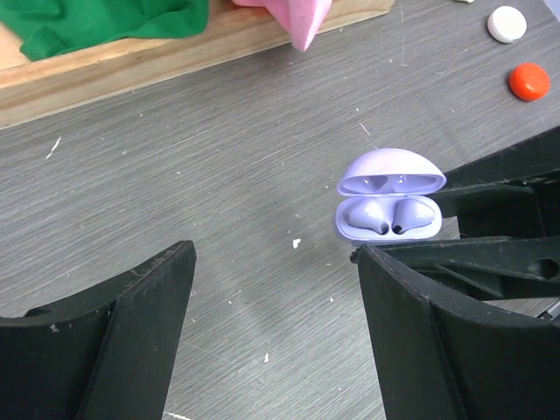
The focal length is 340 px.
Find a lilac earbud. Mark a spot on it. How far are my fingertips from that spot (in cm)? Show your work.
Where the fingertips would meet: at (275, 250), depth ≈ 14.9 cm
Lilac earbud: at (413, 214), depth ≈ 14.7 cm
Ahead = object depth − fingertip depth = 14.7 − 14.9 = -0.2 cm
Right of the fingertips ≈ 5.9 cm
Down from the fingertips ≈ -1.5 cm
Straight-line distance = √(ahead² + right² + down²) = √((-0.2)² + 5.9² + (-1.5)²) = 6.1 cm
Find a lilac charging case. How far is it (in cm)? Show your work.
Pixel: (389, 175)
Edge pixels: (390, 149), (390, 243)
Span in the image = 243 − 149 = 94 px
Physical span ≈ 4.1 cm
Distance = focal length × physical span / span in the image = 340 × 4.1 / 94 = 14.8 cm
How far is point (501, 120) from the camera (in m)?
0.42
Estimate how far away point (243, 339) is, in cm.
29.8
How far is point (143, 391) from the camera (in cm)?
9.6
